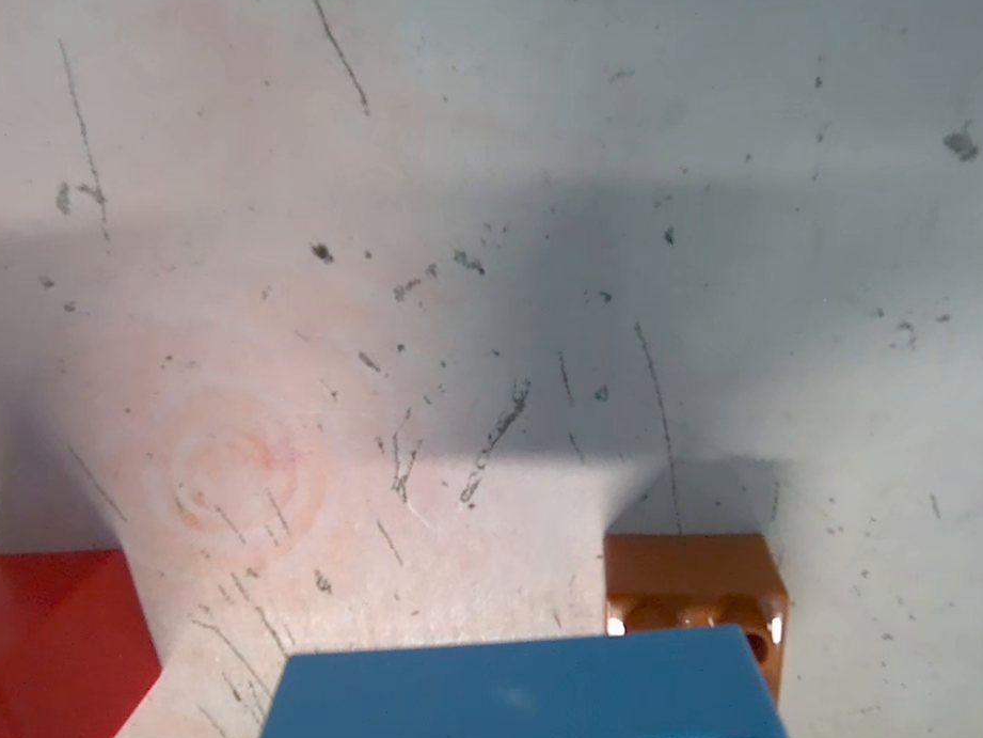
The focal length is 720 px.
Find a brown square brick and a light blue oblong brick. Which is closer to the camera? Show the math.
Brown square brick: at (687, 579), depth ≈ 13.3 cm
Light blue oblong brick: at (516, 727), depth ≈ 8.6 cm
Comparison: 8.6 < 13.3
Closer to the camera: light blue oblong brick
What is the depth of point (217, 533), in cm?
15.5
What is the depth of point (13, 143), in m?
0.131
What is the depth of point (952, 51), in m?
0.113
